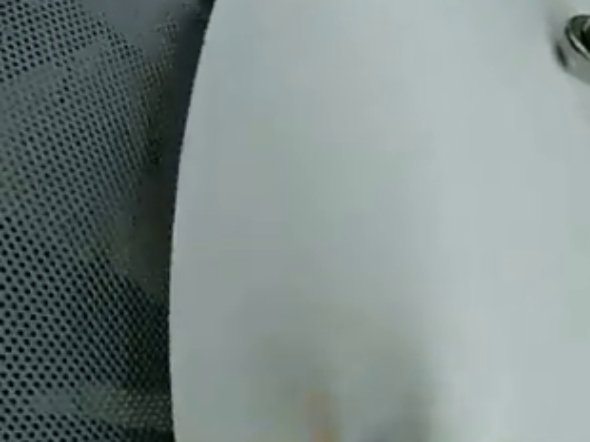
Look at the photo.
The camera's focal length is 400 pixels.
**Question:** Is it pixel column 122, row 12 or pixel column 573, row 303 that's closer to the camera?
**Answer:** pixel column 573, row 303

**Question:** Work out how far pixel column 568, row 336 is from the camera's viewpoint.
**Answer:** 113 millimetres

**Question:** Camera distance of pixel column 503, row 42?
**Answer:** 160 millimetres

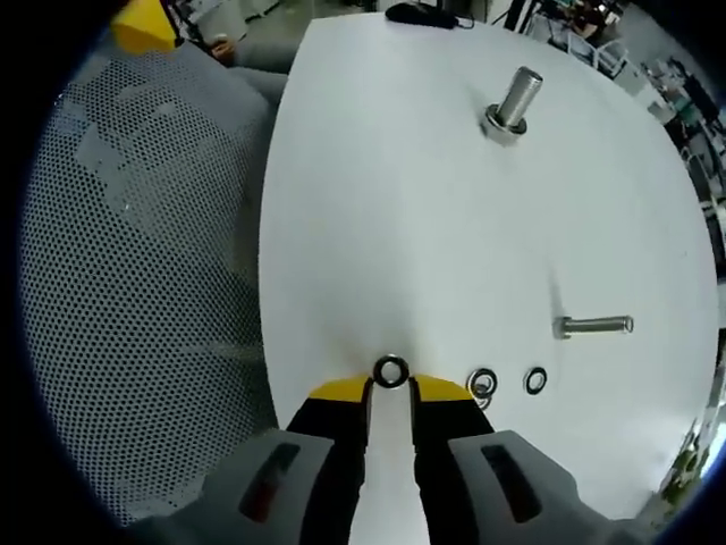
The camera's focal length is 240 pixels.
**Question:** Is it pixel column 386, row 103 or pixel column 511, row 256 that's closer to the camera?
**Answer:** pixel column 511, row 256

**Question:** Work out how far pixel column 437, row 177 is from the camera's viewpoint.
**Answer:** 150 millimetres

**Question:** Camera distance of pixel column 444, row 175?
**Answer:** 150 millimetres

